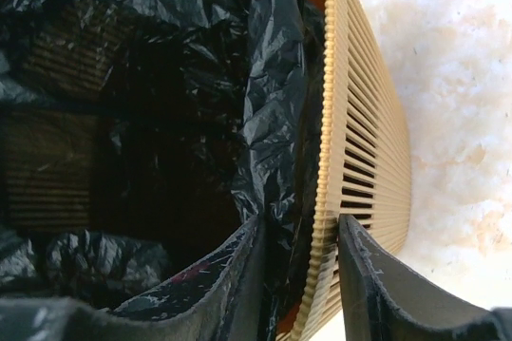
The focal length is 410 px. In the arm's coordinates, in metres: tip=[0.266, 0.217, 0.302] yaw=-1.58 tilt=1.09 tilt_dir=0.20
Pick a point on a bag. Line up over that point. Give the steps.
Bag: pixel (275, 153)
Where the gripper would land: (300, 221)
Offset right in the picture ≈ -0.003 m
Offset up in the picture ≈ 0.023 m
Picture right, in the arm's axes = (cos(yaw), sin(yaw)) = (cos(-1.58), sin(-1.58)) = (-0.009, -1.000)
Picture up, in the arm's axes = (-sin(yaw), cos(yaw)) = (1.000, -0.009)
Move = offset right × picture right + offset up × picture up = -0.003 × (-0.009, -1.000) + 0.023 × (1.000, -0.009) = (0.023, 0.003) m
New position = tip + move = (0.266, 0.217) + (0.023, 0.003) = (0.289, 0.220) m
Distance to move = √(0.023² + 0.003²) = 0.023 m
Already lined up (within 0.02 m)? 0.023 ≥ 0.02, so no
